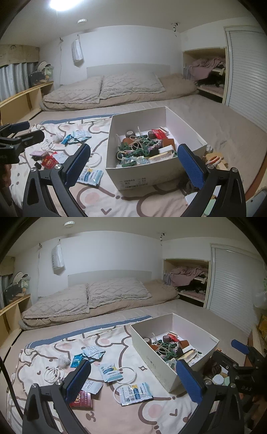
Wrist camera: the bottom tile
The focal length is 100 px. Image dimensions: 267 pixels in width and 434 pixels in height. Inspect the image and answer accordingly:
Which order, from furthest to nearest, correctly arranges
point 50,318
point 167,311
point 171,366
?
point 167,311
point 50,318
point 171,366

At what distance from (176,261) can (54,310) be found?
1725mm

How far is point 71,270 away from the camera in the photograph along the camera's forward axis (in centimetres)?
87.3

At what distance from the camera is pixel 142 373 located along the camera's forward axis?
14.20 inches

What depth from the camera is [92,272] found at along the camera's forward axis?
1002 millimetres

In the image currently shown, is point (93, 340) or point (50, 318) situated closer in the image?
point (93, 340)

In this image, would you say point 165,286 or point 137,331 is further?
point 165,286

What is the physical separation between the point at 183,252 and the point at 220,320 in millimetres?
981

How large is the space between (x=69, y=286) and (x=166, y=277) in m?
1.381

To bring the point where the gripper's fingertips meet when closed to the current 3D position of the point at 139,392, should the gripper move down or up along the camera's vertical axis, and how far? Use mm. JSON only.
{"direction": "down", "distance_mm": 154}

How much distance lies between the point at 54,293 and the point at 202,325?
1.473m

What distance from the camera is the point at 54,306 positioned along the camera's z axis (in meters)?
0.704

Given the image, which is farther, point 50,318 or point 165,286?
point 165,286

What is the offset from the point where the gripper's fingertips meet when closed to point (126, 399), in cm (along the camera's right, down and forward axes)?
(-2.1, 17.2, 13.4)

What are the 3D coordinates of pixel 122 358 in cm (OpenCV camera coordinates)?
(-4.5, 11.5, 42.8)

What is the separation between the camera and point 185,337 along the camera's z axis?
19.50 inches

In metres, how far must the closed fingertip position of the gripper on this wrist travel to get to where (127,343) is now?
0.391

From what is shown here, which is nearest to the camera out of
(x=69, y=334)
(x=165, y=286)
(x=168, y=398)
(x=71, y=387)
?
(x=71, y=387)

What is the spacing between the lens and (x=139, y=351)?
443 mm

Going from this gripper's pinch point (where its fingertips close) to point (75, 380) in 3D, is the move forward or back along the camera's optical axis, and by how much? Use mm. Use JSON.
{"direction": "back", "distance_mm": 59}

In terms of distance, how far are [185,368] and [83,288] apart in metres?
1.106

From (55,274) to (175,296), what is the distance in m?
1.572

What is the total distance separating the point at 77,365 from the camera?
0.360 meters

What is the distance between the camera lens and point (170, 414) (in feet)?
0.691

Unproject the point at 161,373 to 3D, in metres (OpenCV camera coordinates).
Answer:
(0.091, 0.130, 0.294)

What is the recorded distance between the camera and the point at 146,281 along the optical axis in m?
1.376

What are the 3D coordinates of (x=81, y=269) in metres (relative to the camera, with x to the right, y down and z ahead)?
(-0.595, -0.725, 0.925)
